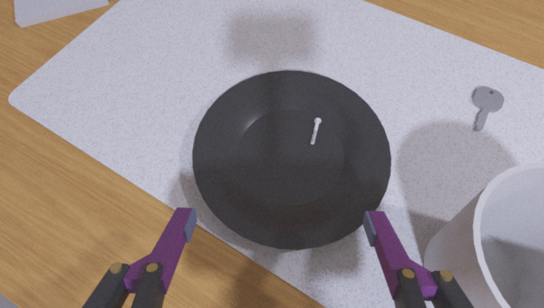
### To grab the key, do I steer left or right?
right

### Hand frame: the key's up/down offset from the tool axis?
19 millimeters up

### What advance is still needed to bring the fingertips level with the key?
128 millimeters

